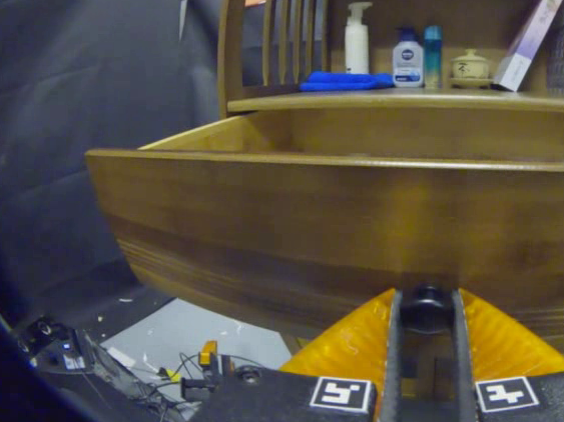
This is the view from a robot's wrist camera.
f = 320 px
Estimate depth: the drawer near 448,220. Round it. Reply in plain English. From the viewpoint of this photo, the drawer near 448,220 is 12 centimetres away.
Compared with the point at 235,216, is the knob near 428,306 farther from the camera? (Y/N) N
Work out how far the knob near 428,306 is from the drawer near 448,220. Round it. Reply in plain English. The direct distance between the knob near 428,306 and the drawer near 448,220 works out to 5 centimetres.
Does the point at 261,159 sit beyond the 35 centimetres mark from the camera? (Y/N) N
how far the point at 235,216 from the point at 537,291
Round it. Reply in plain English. The actual distance between the point at 235,216 and the point at 537,291 is close to 17 centimetres.
